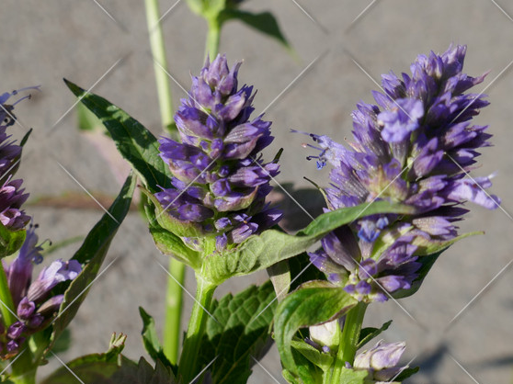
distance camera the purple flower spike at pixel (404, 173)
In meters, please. 0.213
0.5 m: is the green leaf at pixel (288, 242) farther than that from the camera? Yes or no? No
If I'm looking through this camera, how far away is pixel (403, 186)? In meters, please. 0.212
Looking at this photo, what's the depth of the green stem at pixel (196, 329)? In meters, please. 0.241
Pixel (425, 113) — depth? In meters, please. 0.214
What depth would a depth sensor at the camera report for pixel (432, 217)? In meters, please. 0.215
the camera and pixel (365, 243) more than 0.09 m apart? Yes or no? Yes
